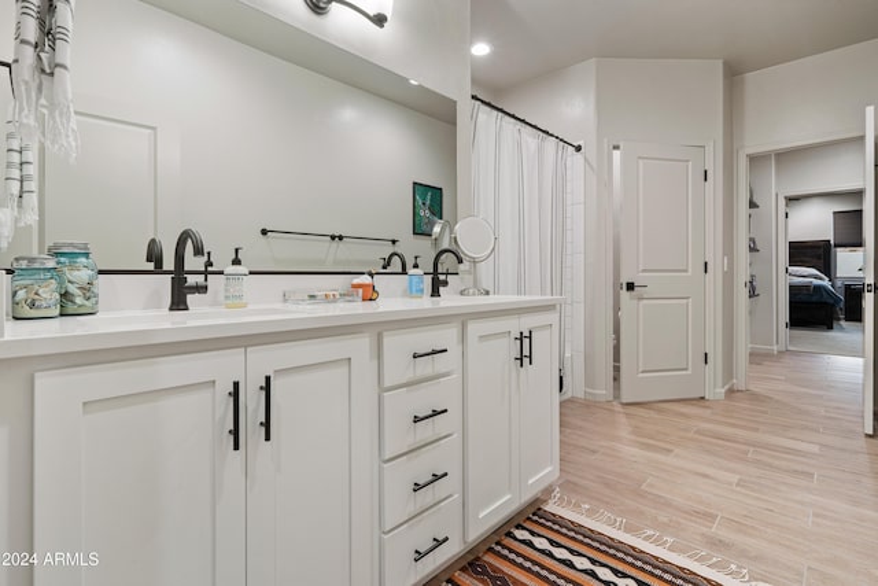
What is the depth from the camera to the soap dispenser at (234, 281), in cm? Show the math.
Edge pixels: (237, 246), (236, 308)
Real size across the line of sight ≈ 19.1 cm
Apparent size = sqrt((237 - 236)^2 + (308 - 246)^2) = 62 px
Focal length ≈ 450 px
Distance from the camera = focal length * real size / apparent size = 450 * 19.1 / 62 = 138.6 cm
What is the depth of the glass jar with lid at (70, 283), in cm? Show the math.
Edge pixels: (69, 241), (83, 315)
Real size across the line of sight ≈ 17.9 cm
Apparent size = sqrt((83 - 69)^2 + (315 - 241)^2) = 75 px
Distance from the camera = focal length * real size / apparent size = 450 * 17.9 / 75 = 107.4 cm
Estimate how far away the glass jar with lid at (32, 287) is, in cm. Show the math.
Edge pixels: (35, 255), (35, 319)
Real size across the line of sight ≈ 14.0 cm
Apparent size = 319 - 255 = 64 px
Distance from the camera = focal length * real size / apparent size = 450 * 14.0 / 64 = 98.4 cm
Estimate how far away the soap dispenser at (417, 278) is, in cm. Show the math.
Edge pixels: (416, 255), (416, 296)
Real size across the line of sight ≈ 18.8 cm
Apparent size = 296 - 255 = 41 px
Distance from the camera = focal length * real size / apparent size = 450 * 18.8 / 41 = 206.3 cm
